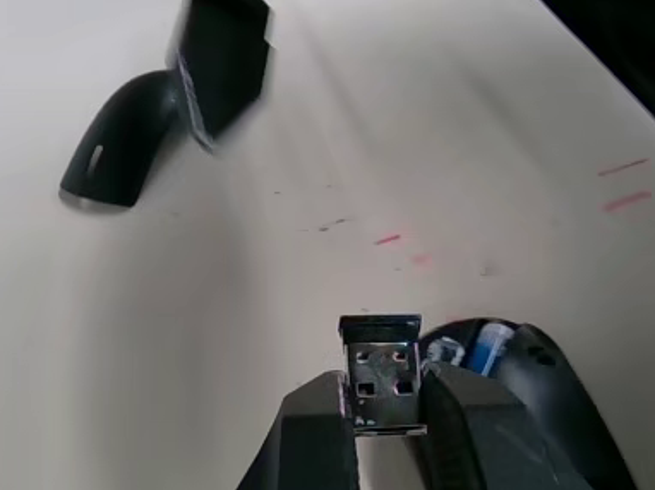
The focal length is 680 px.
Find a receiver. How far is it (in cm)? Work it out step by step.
Position in the image: (379, 374)
Endpoints: (380, 315), (382, 433)
Apparent span = √((382 − 380)² + (433 − 315)²) = 118 px
Physical span ≈ 1.9 cm
Distance = focal length × physical span ÷ apparent span = 680 × 1.9 ÷ 118 = 10.9 cm
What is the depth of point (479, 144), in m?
0.32
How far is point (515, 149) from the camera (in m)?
0.31
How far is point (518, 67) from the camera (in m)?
0.35
